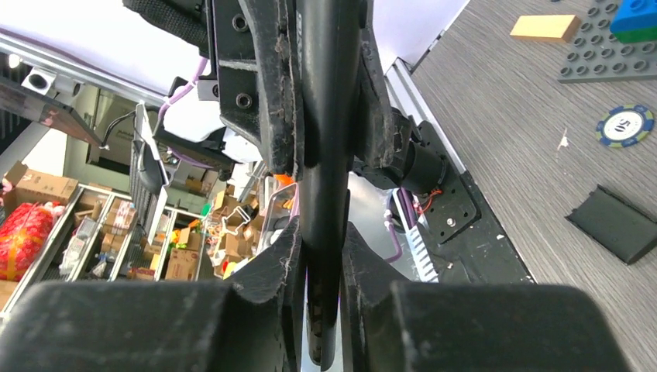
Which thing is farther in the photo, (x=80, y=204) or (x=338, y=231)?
(x=80, y=204)

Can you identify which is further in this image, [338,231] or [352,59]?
[338,231]

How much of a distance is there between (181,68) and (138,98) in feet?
0.350

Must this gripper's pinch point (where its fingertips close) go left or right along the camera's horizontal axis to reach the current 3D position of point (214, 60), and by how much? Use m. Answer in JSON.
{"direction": "left", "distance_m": 0.047}

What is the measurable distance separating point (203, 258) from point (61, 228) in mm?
1377

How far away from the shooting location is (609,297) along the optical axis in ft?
0.870

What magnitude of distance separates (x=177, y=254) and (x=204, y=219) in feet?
1.671

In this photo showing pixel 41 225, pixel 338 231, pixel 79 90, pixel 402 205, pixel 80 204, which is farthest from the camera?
pixel 80 204

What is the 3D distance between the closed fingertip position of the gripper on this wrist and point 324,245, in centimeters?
4.8

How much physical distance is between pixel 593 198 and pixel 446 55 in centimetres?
33.6

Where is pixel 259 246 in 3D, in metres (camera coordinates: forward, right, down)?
(0.893, -0.190, 0.159)

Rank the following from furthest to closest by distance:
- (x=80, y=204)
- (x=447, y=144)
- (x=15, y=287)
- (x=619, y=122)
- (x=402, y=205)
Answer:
(x=80, y=204)
(x=15, y=287)
(x=402, y=205)
(x=447, y=144)
(x=619, y=122)

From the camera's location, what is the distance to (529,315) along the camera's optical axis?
33 mm

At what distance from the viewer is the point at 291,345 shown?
7.6cm

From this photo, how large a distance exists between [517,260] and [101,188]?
14.408 ft

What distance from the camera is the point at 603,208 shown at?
284 mm

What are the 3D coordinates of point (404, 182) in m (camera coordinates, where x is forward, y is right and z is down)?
(0.436, 0.095, -0.006)

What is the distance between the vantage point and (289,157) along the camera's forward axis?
7.9 centimetres

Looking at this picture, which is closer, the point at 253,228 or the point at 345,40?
the point at 345,40

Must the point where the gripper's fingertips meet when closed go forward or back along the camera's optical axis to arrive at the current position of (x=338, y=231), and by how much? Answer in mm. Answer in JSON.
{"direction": "back", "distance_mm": 49}

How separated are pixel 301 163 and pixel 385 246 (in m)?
0.463

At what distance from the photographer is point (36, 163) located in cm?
359.5

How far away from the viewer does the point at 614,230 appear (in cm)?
27.2

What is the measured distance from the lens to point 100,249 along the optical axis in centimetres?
342.9

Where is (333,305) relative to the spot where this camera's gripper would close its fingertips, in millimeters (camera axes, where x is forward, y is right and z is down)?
(-33, 4, 24)

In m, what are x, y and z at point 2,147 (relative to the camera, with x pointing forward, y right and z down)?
(3.472, -3.426, -0.413)

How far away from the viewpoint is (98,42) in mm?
584
